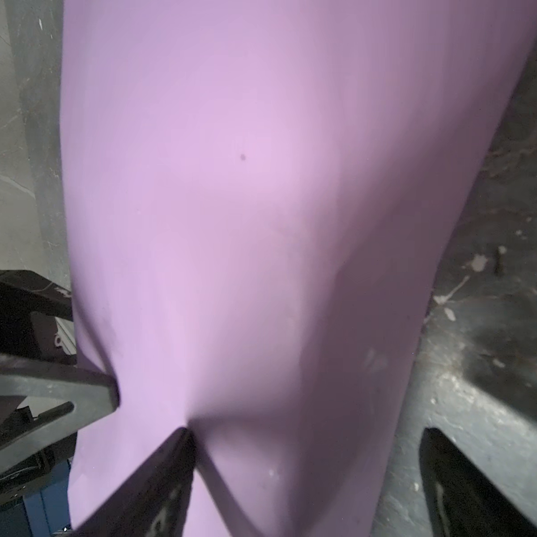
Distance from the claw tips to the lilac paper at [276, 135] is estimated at 0.08 m.
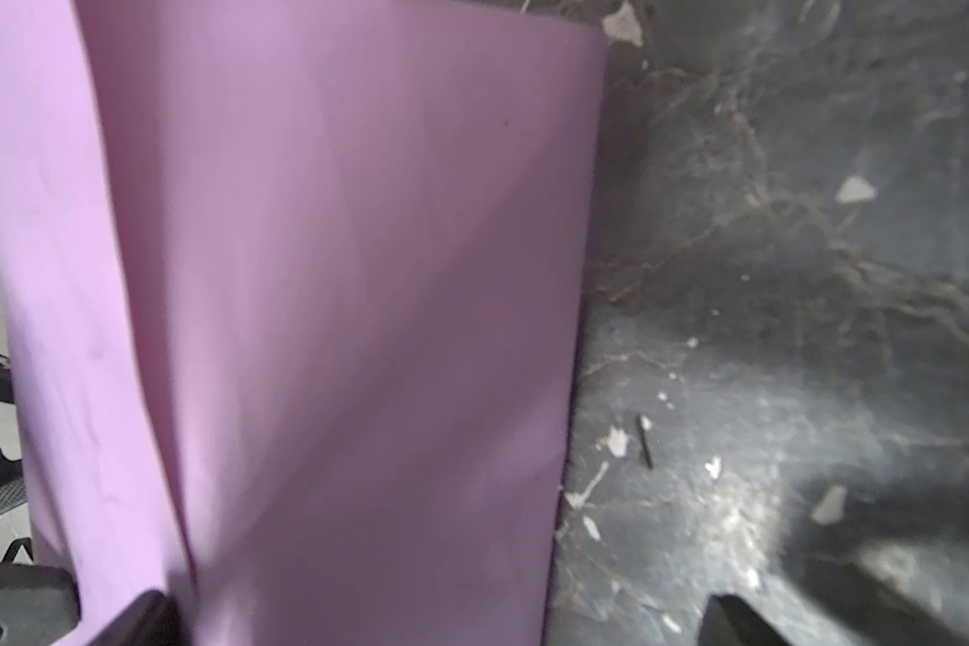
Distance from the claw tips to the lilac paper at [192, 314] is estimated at 0.06 m.
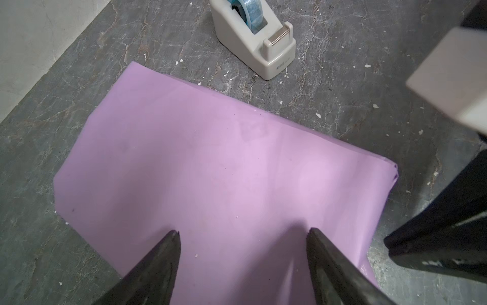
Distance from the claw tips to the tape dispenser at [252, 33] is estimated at 0.20 m.
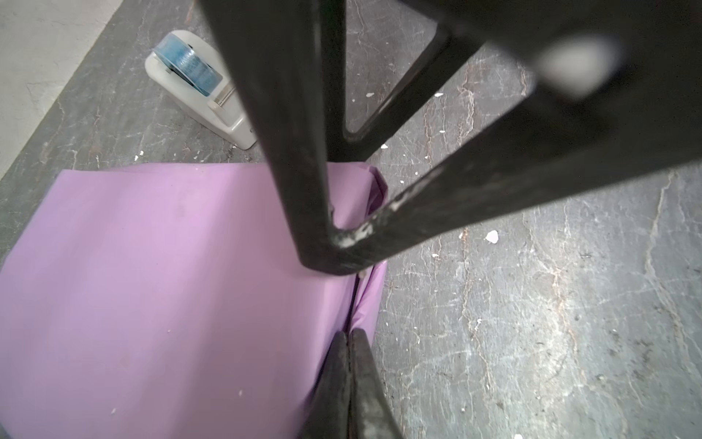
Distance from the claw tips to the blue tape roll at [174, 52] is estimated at 0.24 m.
